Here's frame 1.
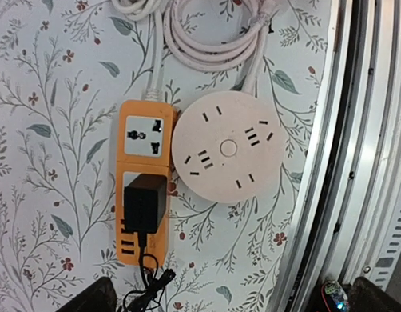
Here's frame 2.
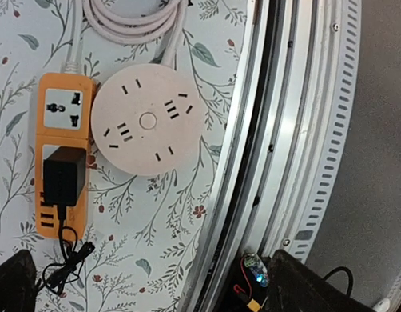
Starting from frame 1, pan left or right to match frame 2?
right

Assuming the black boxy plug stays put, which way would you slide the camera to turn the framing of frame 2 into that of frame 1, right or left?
left

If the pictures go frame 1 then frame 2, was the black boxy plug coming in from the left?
no

